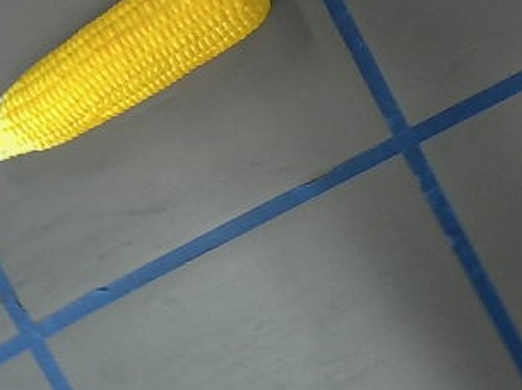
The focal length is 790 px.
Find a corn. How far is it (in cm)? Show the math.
Location: (199, 7)
Edge pixels: (87, 24), (140, 102)
Span in the image = √((140 - 87)² + (102 - 24)²) = 94 px
Real span ≈ 4.7 cm
Distance from the camera = focal length × real span / span in the image = 790 × 4.7 / 94 = 39.5 cm
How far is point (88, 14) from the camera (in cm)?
43.8
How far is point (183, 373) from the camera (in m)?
0.449
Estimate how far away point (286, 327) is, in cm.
44.2
